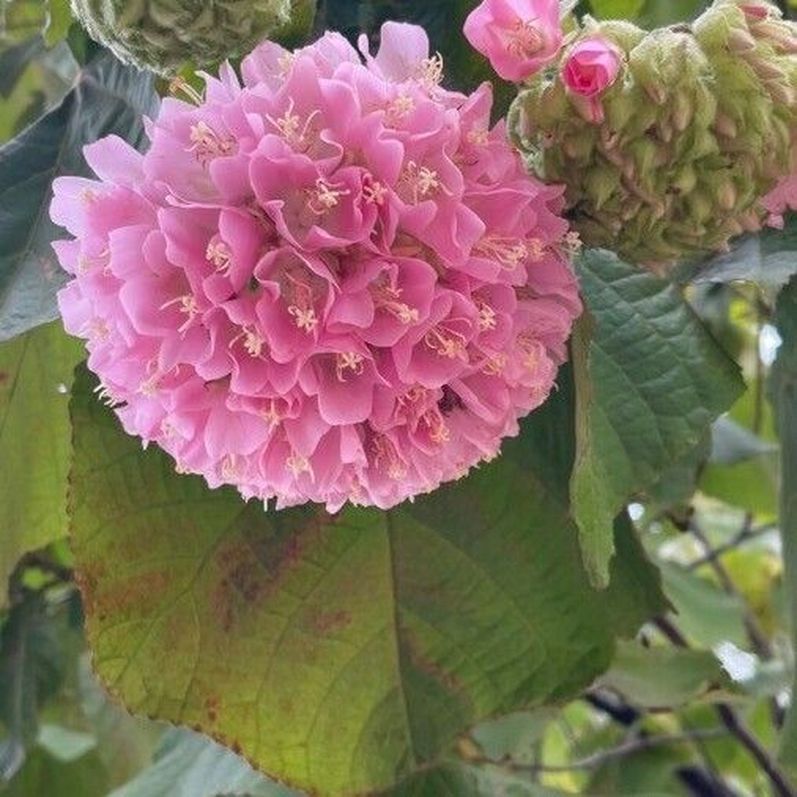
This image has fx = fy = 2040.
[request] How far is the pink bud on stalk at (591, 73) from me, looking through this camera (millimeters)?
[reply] 447 mm
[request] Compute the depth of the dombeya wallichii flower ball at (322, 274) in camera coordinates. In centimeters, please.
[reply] 44.8 cm
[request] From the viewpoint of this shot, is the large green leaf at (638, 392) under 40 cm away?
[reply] No
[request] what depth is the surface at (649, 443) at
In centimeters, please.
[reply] 53.3 cm
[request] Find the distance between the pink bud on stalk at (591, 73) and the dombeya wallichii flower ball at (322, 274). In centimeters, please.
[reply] 7.3 cm
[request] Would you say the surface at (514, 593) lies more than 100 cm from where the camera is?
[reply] No
